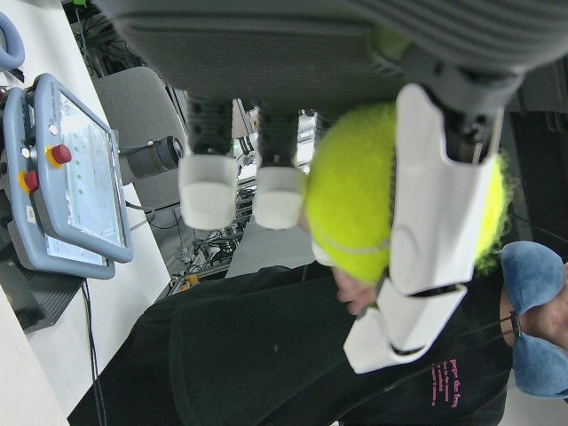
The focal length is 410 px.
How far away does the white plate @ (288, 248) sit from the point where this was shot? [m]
Not visible
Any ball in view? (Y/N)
Y
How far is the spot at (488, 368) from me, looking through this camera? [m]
Around 0.82 m
